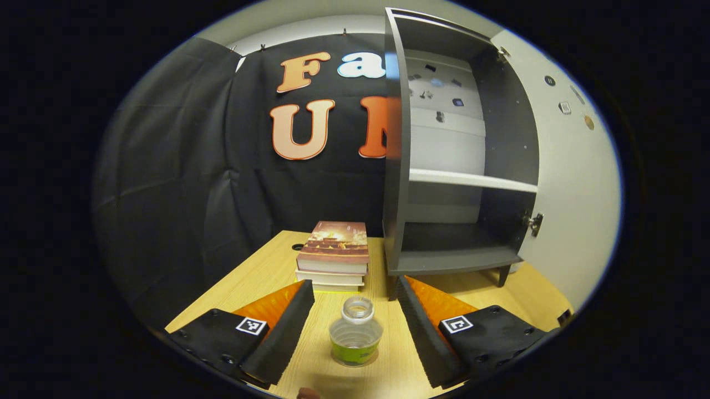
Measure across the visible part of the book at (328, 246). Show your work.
Physical span ≈ 16.6 cm
Edge pixels: (304, 245), (368, 248)
Apparent span = √((368 - 304)² + (248 - 245)²) = 64 px
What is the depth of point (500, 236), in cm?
41.3
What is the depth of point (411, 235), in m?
0.47
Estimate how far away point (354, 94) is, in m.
0.65
